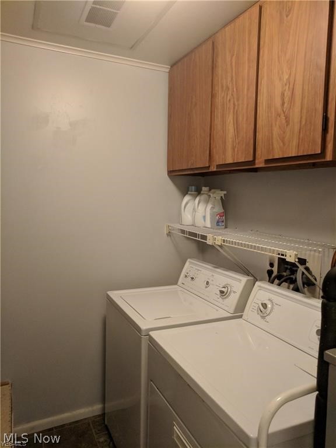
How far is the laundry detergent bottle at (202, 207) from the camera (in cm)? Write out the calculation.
Opposite edges: (204, 186), (198, 226)
Actual span ≈ 28.0 cm
Span in pixels = √((204 - 198)² + (226 - 186)²) = 40 px
Focal length ≈ 340 px
Depth = focal length · actual span / span in pixels = 340 · 28.0 / 40 = 238.0 cm
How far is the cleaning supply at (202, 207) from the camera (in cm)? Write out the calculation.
Opposite edges: (204, 186), (198, 226)
Actual span ≈ 28.0 cm
Span in pixels = √((204 - 198)² + (226 - 186)²) = 40 px
Depth = focal length · actual span / span in pixels = 340 · 28.0 / 40 = 238.0 cm
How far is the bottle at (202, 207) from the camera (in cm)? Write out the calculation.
Opposite edges: (204, 186), (198, 226)
Actual span ≈ 28.0 cm
Span in pixels = √((204 - 198)² + (226 - 186)²) = 40 px
Depth = focal length · actual span / span in pixels = 340 · 28.0 / 40 = 238.0 cm
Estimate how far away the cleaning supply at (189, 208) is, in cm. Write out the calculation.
Opposite edges: (191, 186), (185, 225)
Actual span ≈ 28.4 cm
Span in pixels = √((191 - 185)² + (225 - 186)²) = 39 px
Depth = focal length · actual span / span in pixels = 340 · 28.4 / 39 = 247.6 cm
